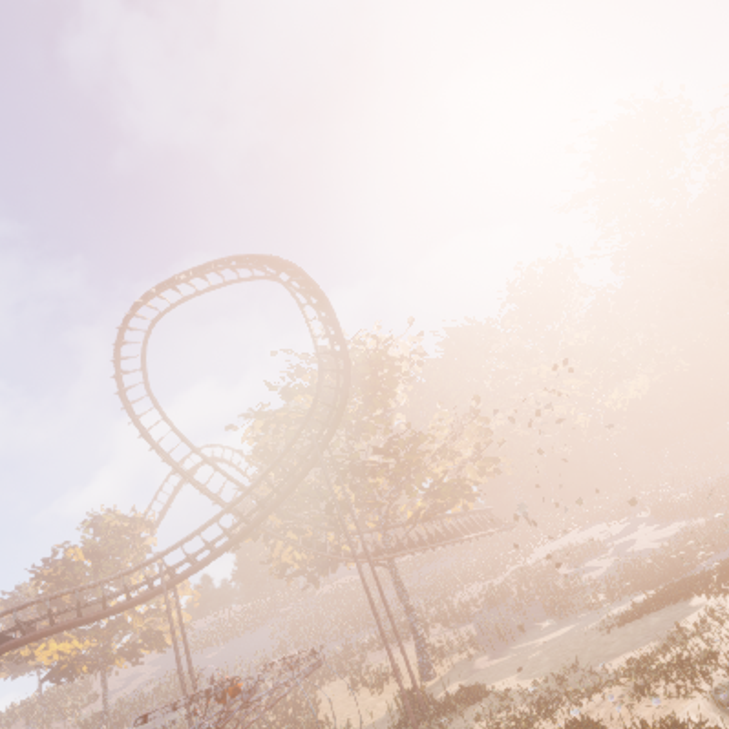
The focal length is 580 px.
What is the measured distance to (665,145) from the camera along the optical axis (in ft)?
194

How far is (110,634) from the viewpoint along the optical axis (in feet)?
135

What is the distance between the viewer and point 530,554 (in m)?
58.1

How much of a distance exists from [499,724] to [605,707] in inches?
153

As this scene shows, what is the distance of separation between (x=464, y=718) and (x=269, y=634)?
157 feet

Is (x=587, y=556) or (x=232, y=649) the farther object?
(x=232, y=649)

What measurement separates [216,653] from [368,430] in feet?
134

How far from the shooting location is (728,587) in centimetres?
2126

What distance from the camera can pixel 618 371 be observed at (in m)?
58.7

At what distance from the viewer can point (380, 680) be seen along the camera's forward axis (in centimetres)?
3727

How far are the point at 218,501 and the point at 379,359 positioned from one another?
40.4ft

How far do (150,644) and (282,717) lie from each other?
37.1ft

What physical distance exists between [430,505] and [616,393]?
40327mm

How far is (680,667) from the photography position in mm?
14890

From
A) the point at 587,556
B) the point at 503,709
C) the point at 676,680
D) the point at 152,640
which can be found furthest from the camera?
the point at 587,556

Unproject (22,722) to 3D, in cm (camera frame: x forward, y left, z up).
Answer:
(6141, 3311, -3418)

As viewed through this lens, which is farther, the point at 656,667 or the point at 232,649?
the point at 232,649

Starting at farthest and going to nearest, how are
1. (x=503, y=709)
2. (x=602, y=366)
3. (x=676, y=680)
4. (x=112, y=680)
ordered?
(x=112, y=680)
(x=602, y=366)
(x=503, y=709)
(x=676, y=680)

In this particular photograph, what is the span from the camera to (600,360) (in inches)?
2222

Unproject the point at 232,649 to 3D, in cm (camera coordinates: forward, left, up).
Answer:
(6341, 1335, -2849)

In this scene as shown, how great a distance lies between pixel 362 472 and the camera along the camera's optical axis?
32.6 meters

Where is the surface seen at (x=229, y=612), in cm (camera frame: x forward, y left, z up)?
(8043, 1752, -3166)

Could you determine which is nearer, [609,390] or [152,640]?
[152,640]
